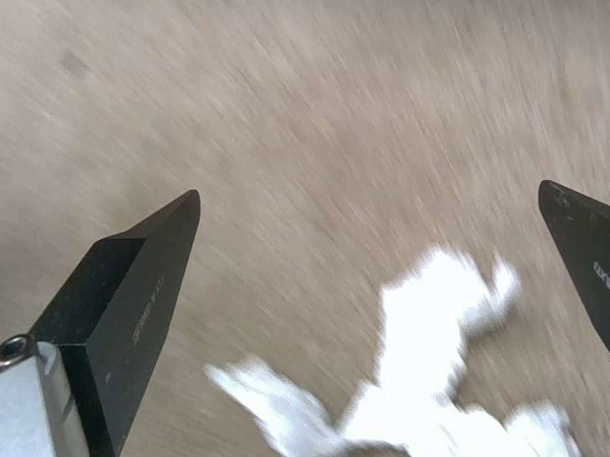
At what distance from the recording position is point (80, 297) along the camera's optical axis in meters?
0.09

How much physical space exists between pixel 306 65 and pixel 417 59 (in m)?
0.07

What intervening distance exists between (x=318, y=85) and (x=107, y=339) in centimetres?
20.1

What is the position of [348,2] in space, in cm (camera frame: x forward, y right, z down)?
(25.9, 2.7, -10.5)

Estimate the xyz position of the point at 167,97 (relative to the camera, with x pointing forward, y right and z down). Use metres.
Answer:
(0.286, -0.090, -0.065)

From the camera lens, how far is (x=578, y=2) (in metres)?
0.24

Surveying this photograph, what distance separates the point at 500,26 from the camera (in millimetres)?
244

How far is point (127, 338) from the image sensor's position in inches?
3.56

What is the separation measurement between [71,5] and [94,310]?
29.5 centimetres

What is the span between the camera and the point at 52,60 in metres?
0.31

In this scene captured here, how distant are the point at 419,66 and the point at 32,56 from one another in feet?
0.89

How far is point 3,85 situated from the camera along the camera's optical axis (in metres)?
0.32

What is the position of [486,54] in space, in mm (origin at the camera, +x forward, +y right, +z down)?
(243, 107, -77)

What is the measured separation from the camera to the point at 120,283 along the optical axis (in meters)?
0.09

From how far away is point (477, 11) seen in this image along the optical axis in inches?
9.60

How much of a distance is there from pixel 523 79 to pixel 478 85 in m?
0.03

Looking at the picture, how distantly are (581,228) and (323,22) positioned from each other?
0.19m

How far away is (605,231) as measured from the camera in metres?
0.10
